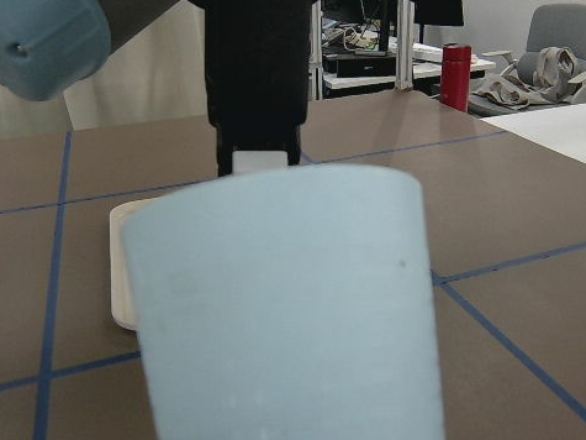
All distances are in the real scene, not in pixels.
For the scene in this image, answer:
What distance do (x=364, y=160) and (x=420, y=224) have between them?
0.840m

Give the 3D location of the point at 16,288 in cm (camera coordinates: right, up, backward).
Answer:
(-30.9, -7.6, -65.5)

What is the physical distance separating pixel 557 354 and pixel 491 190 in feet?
1.211

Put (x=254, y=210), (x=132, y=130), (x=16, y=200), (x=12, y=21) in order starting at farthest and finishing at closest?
(x=132, y=130)
(x=16, y=200)
(x=12, y=21)
(x=254, y=210)

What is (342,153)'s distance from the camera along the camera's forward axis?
1.009 meters

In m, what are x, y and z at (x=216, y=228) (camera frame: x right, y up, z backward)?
(-0.016, -0.002, -0.121)

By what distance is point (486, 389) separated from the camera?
0.471m

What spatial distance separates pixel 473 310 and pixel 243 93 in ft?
1.482

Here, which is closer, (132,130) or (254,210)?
(254,210)

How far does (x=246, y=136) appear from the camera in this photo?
19.3cm

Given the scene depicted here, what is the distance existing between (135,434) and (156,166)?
0.609 m

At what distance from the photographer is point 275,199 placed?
120 millimetres

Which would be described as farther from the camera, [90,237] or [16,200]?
[16,200]

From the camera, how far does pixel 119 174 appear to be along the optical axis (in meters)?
0.963

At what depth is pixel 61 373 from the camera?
521mm

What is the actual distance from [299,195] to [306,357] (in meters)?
0.034

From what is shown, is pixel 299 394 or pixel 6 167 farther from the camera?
pixel 6 167

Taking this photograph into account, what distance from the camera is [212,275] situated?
12.2 cm

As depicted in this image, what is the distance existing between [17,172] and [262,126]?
0.930 m

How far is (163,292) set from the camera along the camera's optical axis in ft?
0.423

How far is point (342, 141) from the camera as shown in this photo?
3.499 ft

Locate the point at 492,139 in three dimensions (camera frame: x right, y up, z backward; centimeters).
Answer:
(37.1, 15.0, -104.0)

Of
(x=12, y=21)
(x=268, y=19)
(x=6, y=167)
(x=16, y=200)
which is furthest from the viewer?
(x=6, y=167)
